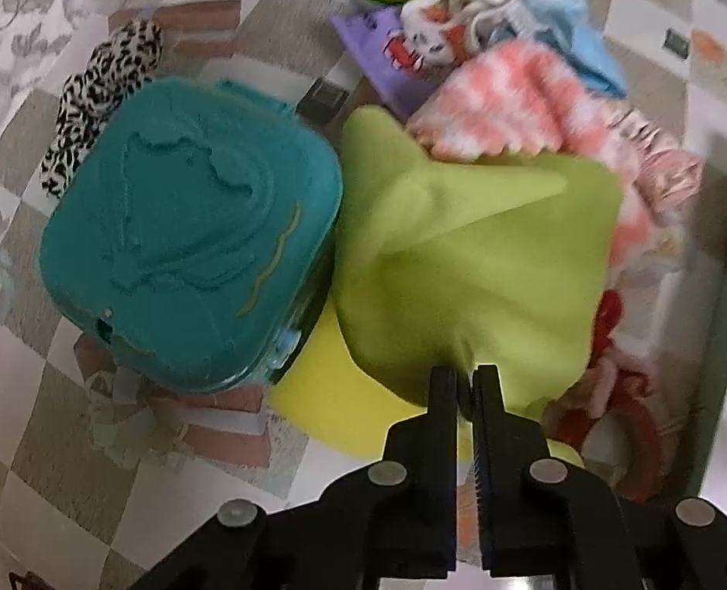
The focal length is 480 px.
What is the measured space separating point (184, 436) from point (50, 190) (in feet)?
0.437

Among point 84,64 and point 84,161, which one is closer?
point 84,161

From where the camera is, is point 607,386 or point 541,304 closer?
point 541,304

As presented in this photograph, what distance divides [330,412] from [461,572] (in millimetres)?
94

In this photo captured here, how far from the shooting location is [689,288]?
0.206 m

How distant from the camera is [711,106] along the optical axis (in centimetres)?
23.1

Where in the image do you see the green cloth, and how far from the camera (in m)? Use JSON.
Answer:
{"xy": [482, 260], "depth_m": 0.130}

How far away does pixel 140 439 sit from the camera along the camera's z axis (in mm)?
190

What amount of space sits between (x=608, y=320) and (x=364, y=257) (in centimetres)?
11.8

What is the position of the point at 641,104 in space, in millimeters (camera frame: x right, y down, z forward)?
(161, -113, 229)

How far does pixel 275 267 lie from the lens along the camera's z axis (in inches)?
4.71

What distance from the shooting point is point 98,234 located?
11.8 centimetres

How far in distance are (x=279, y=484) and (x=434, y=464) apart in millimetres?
124

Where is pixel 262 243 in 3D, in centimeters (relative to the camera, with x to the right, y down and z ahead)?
(-2.6, -1.3, 11.9)

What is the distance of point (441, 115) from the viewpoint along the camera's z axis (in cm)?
14.2

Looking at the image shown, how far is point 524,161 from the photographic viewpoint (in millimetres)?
143

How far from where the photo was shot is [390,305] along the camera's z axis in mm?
130

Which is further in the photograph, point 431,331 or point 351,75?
point 351,75
